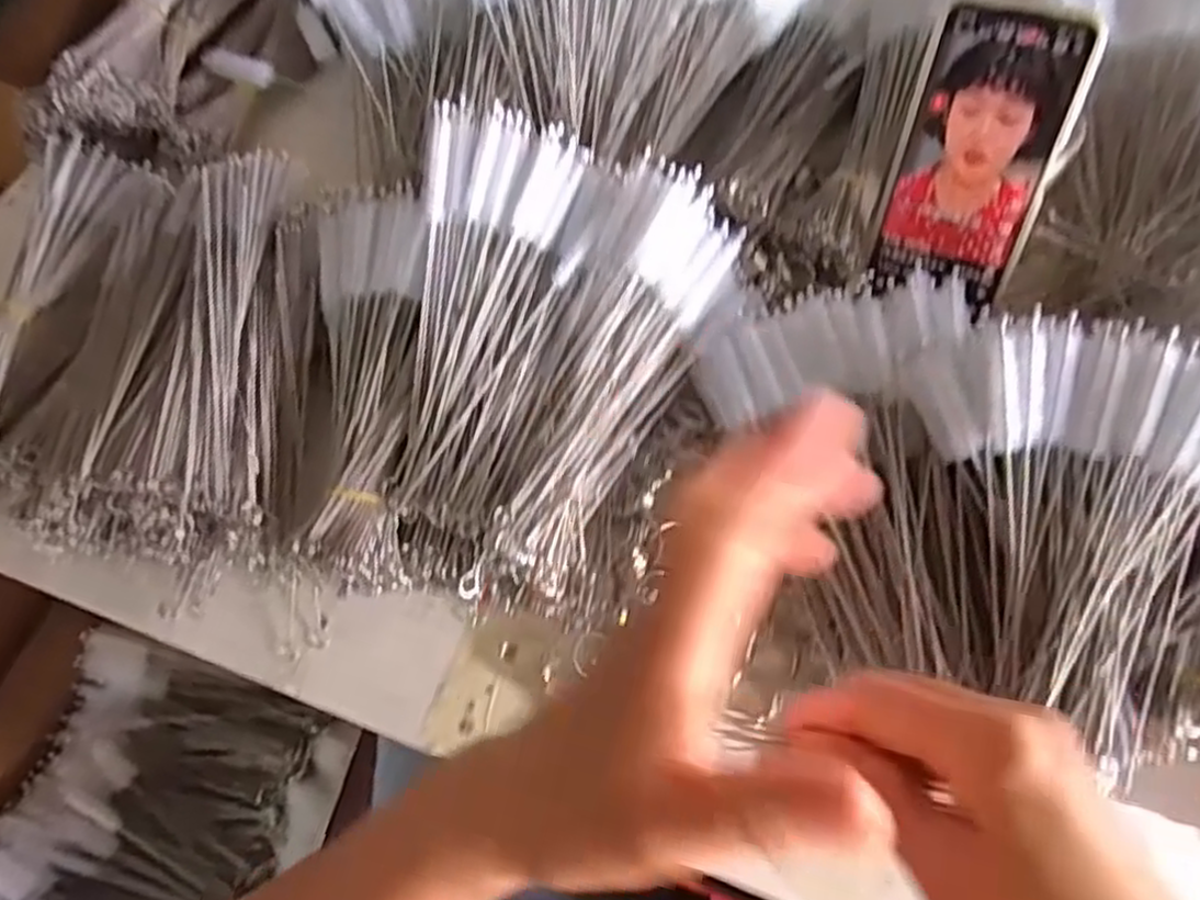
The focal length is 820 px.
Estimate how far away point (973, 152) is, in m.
0.443
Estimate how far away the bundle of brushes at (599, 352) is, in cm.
42.5
